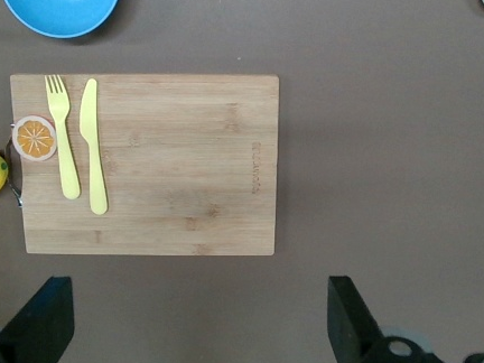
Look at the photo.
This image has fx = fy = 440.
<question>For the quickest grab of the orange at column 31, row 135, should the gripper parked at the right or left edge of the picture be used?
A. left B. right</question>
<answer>A.</answer>
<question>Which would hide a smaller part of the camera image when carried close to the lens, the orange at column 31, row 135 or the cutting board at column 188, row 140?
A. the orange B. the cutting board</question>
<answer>A.</answer>
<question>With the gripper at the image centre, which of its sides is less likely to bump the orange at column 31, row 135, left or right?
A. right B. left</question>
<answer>A.</answer>
